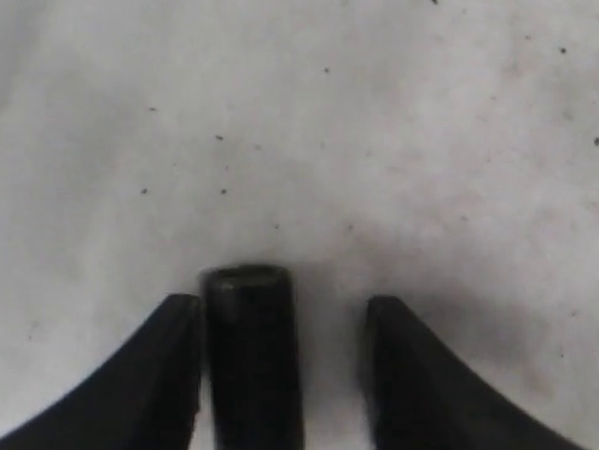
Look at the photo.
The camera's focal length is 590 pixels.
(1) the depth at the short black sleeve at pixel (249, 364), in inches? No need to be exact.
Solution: ~5 in.
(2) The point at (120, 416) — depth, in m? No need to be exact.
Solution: ~0.08 m.
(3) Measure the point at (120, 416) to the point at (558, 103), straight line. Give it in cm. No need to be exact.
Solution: ~10 cm.
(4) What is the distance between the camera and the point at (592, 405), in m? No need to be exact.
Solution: ~0.13 m.
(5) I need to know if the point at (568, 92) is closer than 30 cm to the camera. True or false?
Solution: True.
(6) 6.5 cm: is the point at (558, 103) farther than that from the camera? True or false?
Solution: True.
